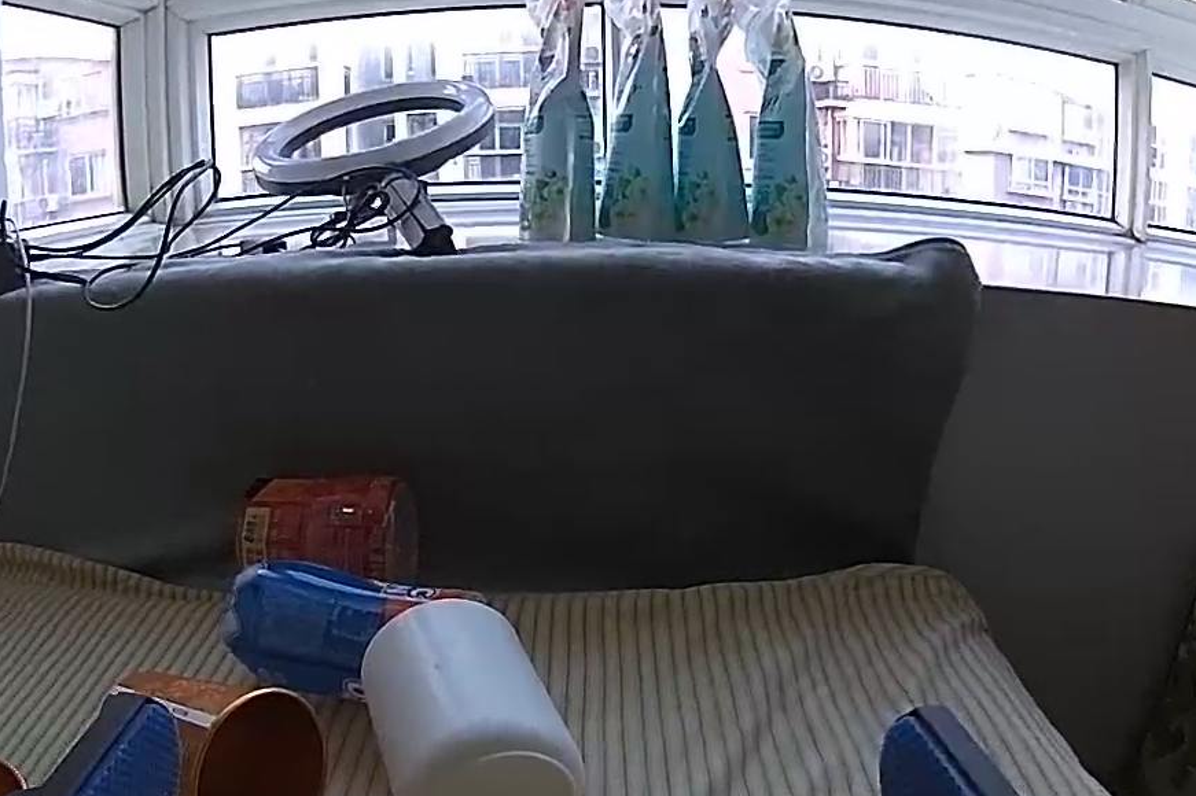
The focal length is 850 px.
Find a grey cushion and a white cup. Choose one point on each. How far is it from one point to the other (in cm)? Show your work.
Grey cushion: pixel (591, 413), depth: about 50.8 cm
White cup: pixel (477, 748), depth: about 27.6 cm
Difference across the image: about 13.9 cm
Depth difference = 50.8 - 27.6 = 23.2 cm
Straight-line distance = sqrt(difference across the image^2 + depth difference^2) = sqrt(13.9^2 + 23.2^2) = 27.0 cm
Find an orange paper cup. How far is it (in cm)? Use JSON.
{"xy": [256, 761], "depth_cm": 32.5}
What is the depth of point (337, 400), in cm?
51.0
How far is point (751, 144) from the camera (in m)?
0.635
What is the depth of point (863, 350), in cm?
48.4
